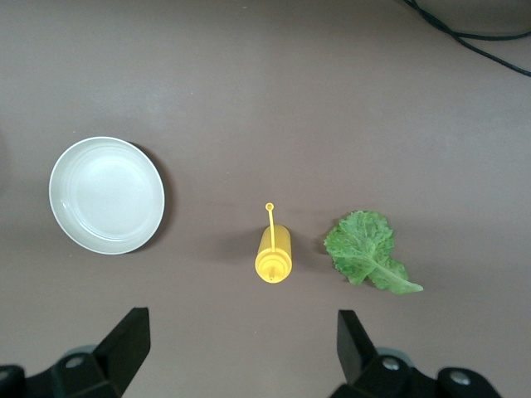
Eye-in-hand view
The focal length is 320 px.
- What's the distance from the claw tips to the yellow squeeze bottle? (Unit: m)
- 0.242 m
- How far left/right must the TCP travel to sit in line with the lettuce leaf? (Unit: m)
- 0.167 m right
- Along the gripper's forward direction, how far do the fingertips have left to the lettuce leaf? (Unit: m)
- 0.358 m
